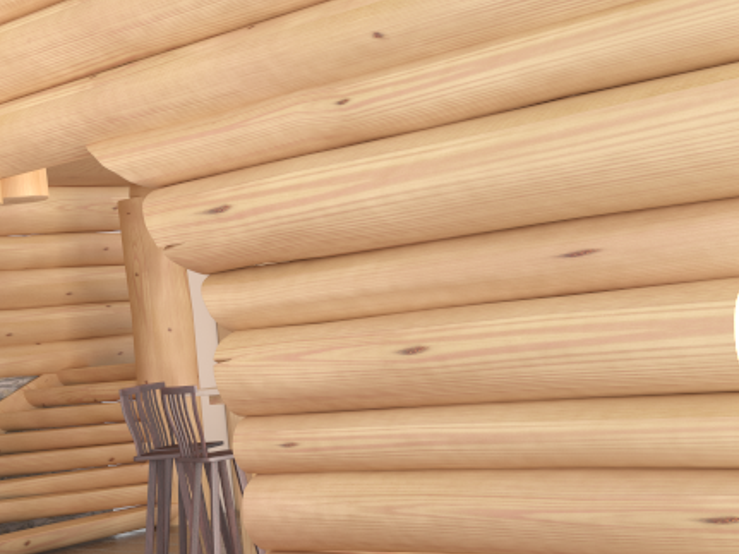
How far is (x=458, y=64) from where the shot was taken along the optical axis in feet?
22.7

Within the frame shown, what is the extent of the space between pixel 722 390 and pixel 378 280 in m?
1.79

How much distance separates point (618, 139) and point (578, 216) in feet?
1.58

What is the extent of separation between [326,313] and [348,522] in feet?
3.42

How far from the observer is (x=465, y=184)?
268 inches

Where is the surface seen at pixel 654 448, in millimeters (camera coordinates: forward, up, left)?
(6321, -697, -1143)

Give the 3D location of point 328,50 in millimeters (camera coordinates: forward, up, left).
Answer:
(7363, 1083, 201)

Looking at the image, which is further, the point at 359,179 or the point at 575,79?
the point at 359,179

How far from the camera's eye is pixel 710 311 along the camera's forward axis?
241 inches

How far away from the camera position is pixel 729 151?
603 centimetres

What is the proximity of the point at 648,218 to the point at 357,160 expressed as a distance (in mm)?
1490

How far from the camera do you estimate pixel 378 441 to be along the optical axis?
7259 mm

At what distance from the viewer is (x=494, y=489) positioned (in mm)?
6843

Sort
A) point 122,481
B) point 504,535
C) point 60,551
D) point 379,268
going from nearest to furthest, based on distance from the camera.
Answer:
1. point 504,535
2. point 379,268
3. point 60,551
4. point 122,481

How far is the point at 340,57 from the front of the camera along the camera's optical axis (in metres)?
7.34

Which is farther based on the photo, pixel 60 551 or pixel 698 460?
pixel 60 551

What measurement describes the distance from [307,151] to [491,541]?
7.07ft

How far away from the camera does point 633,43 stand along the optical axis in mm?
6342

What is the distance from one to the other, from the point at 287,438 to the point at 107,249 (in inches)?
289

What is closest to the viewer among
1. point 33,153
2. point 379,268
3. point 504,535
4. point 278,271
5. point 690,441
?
point 690,441

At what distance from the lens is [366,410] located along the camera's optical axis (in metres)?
7.46

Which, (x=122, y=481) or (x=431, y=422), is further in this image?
(x=122, y=481)

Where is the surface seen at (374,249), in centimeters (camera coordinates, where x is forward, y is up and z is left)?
(748, 13, -2)
